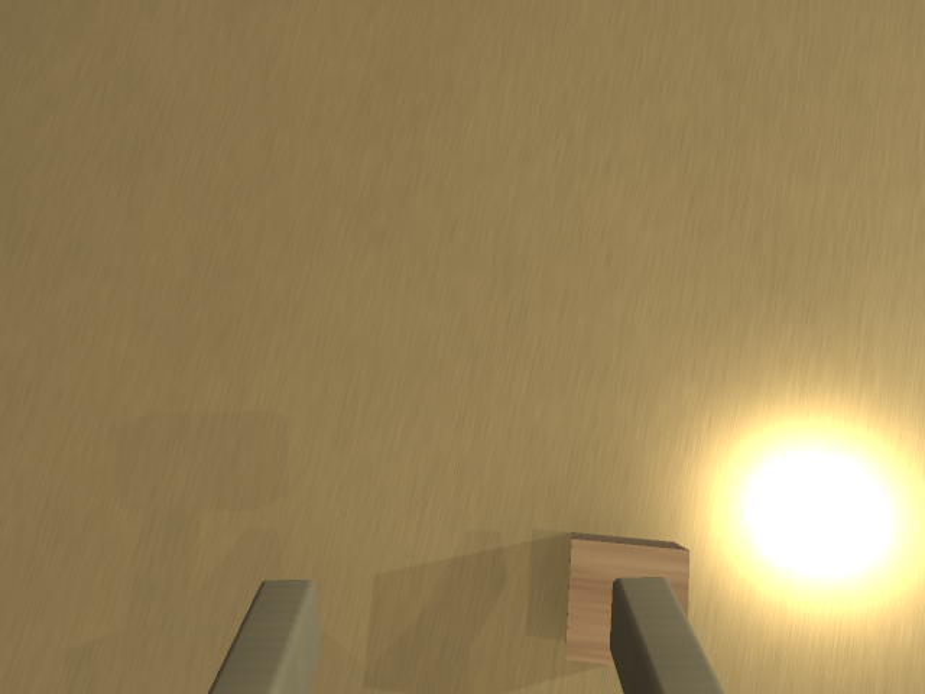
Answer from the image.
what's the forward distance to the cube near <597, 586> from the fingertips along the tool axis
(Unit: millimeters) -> The along-axis distance from the fingertips to the cube near <597, 586> works out to 59 mm.
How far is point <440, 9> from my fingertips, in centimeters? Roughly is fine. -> Measured at the fingertips, my distance to point <440, 9> is 24 cm.
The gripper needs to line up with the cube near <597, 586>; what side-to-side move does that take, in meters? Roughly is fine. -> Seen from the wrist camera, the cube near <597, 586> is offset from the fingertips by 0.04 m right.
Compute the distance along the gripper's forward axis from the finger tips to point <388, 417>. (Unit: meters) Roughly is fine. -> Projected onto the approach axis, the distance from the fingertips to point <388, 417> comes to 0.12 m.
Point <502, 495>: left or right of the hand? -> Horizontally, point <502, 495> is offset from the gripper to the right.
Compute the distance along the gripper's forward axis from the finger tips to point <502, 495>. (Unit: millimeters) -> Only counting the approach direction, point <502, 495> is forward of the fingertip plane by 104 mm.
